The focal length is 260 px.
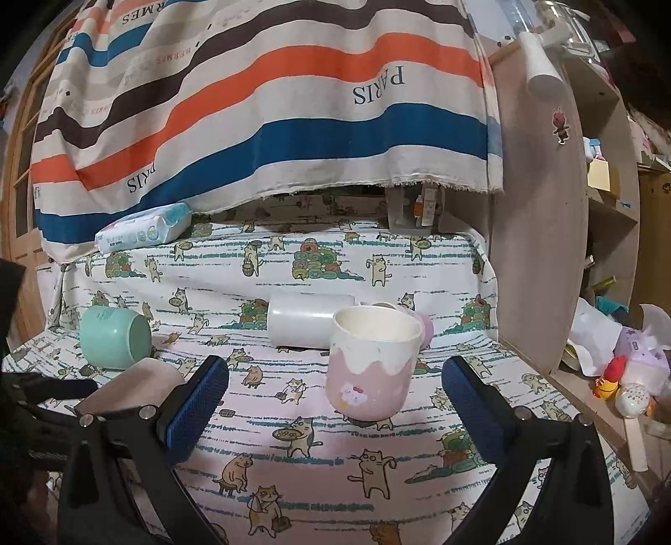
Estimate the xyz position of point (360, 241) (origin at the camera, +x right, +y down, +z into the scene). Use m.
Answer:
(0.039, -0.064, 0.393)

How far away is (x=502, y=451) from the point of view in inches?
2.10

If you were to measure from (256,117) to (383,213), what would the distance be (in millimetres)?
321

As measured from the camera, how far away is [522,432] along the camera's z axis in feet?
0.173

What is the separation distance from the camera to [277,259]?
1.280 feet

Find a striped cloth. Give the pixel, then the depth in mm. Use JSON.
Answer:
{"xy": [273, 105], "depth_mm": 304}

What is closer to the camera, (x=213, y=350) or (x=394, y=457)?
(x=394, y=457)

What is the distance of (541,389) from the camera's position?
223mm

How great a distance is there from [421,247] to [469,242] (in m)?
0.096

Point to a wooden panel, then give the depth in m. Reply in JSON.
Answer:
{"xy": [541, 210], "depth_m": 0.260}

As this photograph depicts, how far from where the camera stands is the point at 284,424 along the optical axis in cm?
21.5

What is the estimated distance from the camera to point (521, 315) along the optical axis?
1.042 ft

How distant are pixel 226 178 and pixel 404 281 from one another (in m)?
0.352

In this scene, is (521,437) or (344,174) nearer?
(521,437)

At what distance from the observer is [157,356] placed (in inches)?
12.00

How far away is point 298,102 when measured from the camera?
1.004 ft

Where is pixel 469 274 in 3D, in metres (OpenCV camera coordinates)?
(0.239, -0.015, 0.419)

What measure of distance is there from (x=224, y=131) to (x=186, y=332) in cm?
35.3

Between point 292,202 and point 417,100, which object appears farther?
point 292,202
